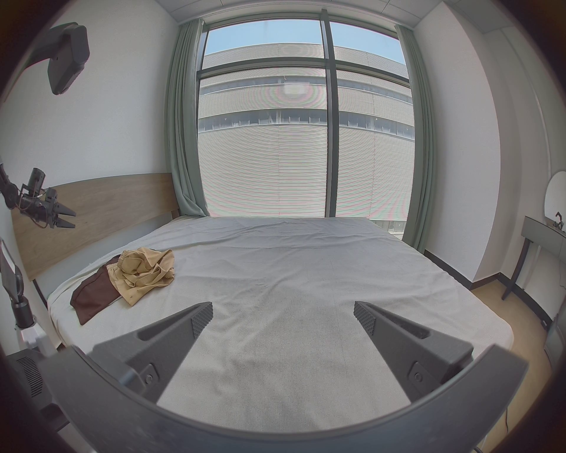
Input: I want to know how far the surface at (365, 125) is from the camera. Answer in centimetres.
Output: 121.6 centimetres
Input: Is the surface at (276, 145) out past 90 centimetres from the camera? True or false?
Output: true
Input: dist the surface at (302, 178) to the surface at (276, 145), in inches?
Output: 16.1 inches
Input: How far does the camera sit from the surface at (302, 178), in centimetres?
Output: 148.6 centimetres
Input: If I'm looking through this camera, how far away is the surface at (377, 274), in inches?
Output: 21.6 inches
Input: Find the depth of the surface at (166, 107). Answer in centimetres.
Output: 109.3 centimetres
